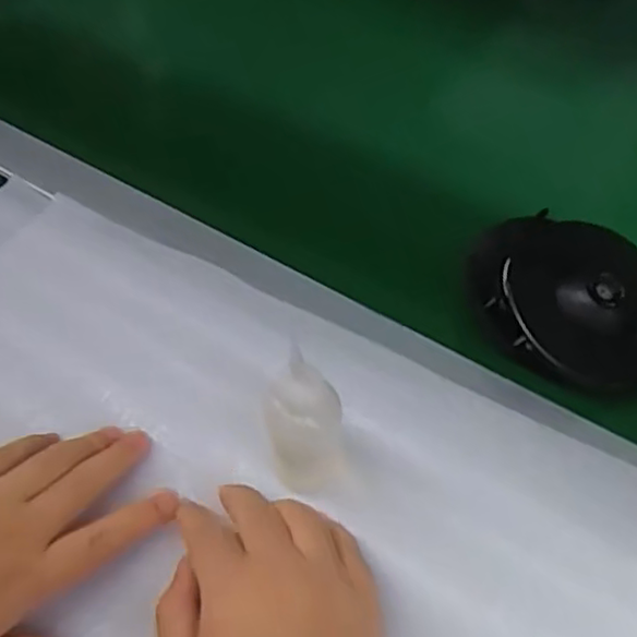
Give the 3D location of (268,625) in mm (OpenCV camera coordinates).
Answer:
(-20, 122, 286)

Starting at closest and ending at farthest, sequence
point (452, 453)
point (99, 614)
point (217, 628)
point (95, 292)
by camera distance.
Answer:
point (217, 628) → point (99, 614) → point (452, 453) → point (95, 292)

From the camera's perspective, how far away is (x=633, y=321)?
388mm

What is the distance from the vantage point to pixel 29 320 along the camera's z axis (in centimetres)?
41.0

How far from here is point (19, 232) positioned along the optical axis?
459 millimetres

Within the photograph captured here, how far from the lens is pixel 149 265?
43.6 centimetres

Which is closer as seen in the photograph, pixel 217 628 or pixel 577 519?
pixel 217 628

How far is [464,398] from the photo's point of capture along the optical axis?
0.379 m

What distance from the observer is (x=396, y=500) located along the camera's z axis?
36.2cm

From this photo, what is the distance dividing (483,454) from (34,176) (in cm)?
36.9

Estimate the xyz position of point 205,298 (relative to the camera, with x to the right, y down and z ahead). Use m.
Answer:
(-0.067, -0.012, 0.421)

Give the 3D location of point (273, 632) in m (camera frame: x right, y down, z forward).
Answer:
(-0.018, 0.125, 0.286)

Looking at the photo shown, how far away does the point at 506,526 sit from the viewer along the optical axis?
34.8 cm

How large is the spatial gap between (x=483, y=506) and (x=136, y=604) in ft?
0.566

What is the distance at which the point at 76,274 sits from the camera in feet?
1.417

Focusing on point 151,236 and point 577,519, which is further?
point 151,236

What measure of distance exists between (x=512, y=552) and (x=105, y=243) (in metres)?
0.298

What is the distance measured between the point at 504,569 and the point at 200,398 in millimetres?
176

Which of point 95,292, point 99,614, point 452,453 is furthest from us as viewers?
point 95,292

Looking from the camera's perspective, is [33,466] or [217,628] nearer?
[217,628]

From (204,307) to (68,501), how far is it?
13.4 cm

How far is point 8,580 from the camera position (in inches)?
12.11
